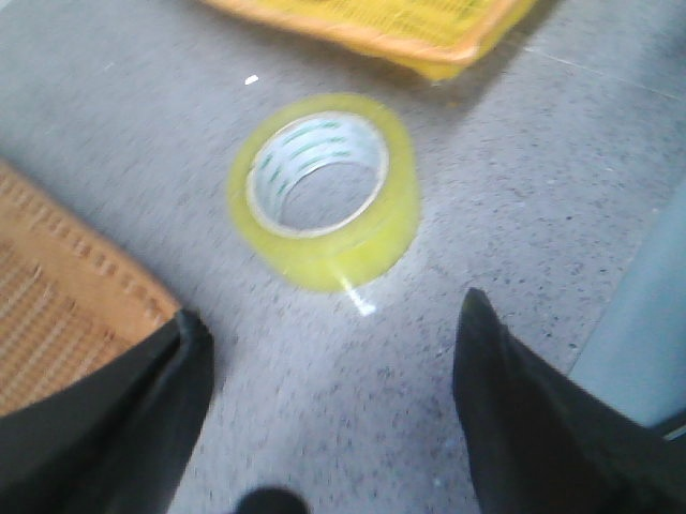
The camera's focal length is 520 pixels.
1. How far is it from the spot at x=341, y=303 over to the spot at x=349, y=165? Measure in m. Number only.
0.099
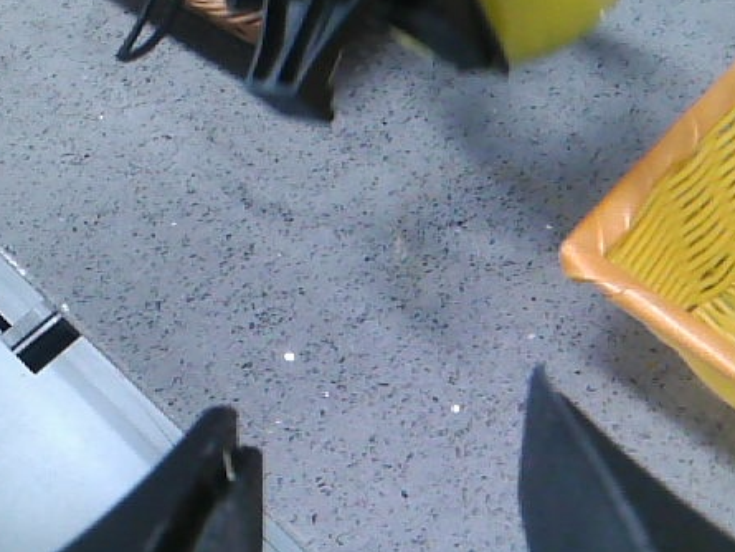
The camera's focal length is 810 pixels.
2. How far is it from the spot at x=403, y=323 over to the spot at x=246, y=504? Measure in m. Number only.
0.253
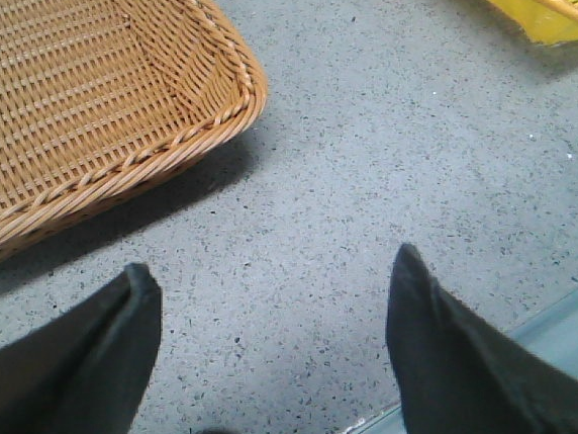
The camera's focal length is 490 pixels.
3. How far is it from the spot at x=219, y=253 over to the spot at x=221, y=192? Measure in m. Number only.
0.041
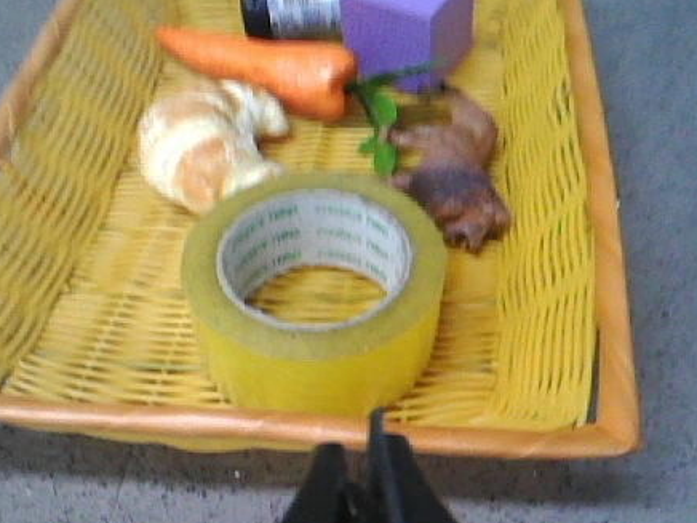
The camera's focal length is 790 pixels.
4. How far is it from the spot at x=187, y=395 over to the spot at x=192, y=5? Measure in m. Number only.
0.314
